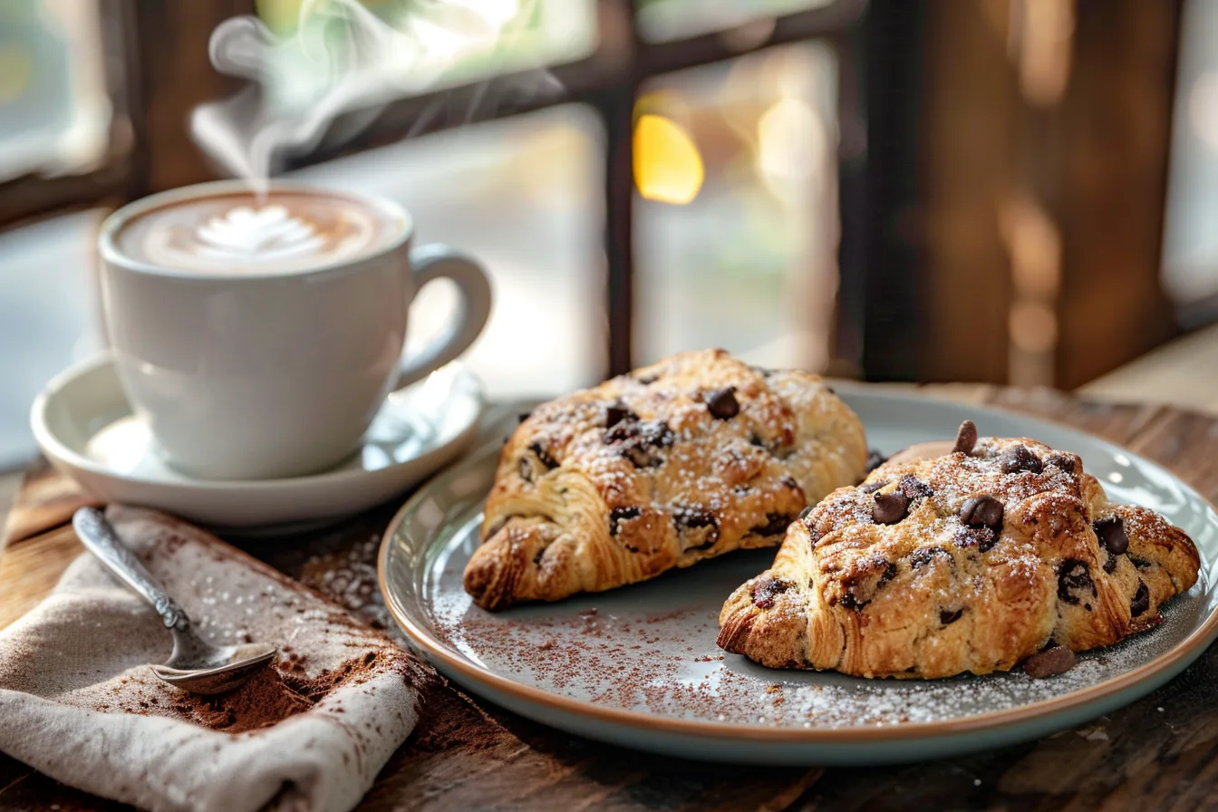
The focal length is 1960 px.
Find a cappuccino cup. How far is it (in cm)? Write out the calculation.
Pixel: (271, 320)
Endpoints: (106, 332), (489, 302)
Apparent span = √((489 - 106)² + (332 - 302)²) = 384 px
True span ≈ 12.7 cm
Distance = focal length × true span / apparent span = 1960 × 12.7 / 384 = 64.8 cm
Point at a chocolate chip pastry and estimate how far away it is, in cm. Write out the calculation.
Pixel: (960, 567)
Endpoints: (726, 604), (1183, 535)
Apparent span = √((1183 - 726)² + (604 - 535)²) = 462 px
True span ≈ 12.5 cm
Distance = focal length × true span / apparent span = 1960 × 12.5 / 462 = 53.0 cm
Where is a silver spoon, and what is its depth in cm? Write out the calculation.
Pixel: (187, 644)
Endpoints: (74, 515), (236, 685)
Apparent span = √((236 - 74)² + (685 - 515)²) = 235 px
True span ≈ 6.8 cm
Distance = focal length × true span / apparent span = 1960 × 6.8 / 235 = 56.7 cm
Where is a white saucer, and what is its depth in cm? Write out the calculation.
Pixel: (349, 488)
Endpoints: (38, 443), (459, 450)
Apparent span = √((459 - 38)² + (450 - 443)²) = 421 px
True span ≈ 14.5 cm
Distance = focal length × true span / apparent span = 1960 × 14.5 / 421 = 67.5 cm
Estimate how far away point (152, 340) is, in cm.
63.6
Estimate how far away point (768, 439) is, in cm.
60.7
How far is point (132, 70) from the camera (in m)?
0.855
